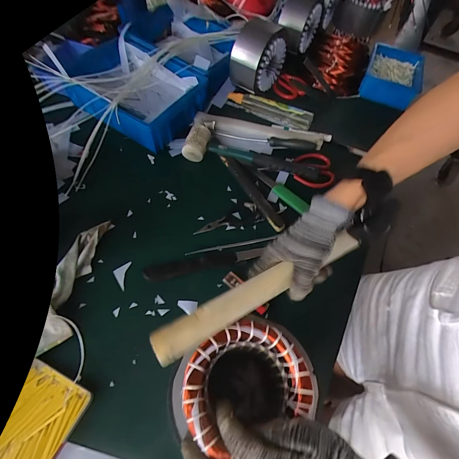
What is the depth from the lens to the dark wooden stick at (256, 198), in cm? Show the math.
Opposite edges: (225, 157), (282, 230)
Real span parallel to the image plane ≈ 18.8 cm
Span in the image = √((282 − 225)² + (230 − 157)²) = 93 px
Focal length ≈ 270 px
Distance from the camera = focal length × real span / span in the image = 270 × 18.8 / 93 = 54.6 cm
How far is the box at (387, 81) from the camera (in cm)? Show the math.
Opposite edges: (366, 69), (422, 87)
Real span parallel to the image plane ≈ 17.1 cm
Span in the image = √((422 − 366)² + (87 − 69)²) = 59 px
Distance from the camera = focal length × real span / span in the image = 270 × 17.1 / 59 = 78.3 cm
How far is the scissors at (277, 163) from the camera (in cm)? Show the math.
Opposite edges: (208, 148), (334, 177)
Real span parallel to the image plane ≈ 28.5 cm
Span in the image = √((334 − 208)² + (177 − 148)²) = 129 px
Distance from the camera = focal length × real span / span in the image = 270 × 28.5 / 129 = 59.7 cm
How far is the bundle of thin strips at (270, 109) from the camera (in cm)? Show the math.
Opposite edges: (227, 98), (311, 123)
Real span parallel to the image plane ≈ 21.5 cm
Span in the image = √((311 − 227)² + (123 − 98)²) = 88 px
Distance from the camera = focal length × real span / span in the image = 270 × 21.5 / 88 = 66.0 cm
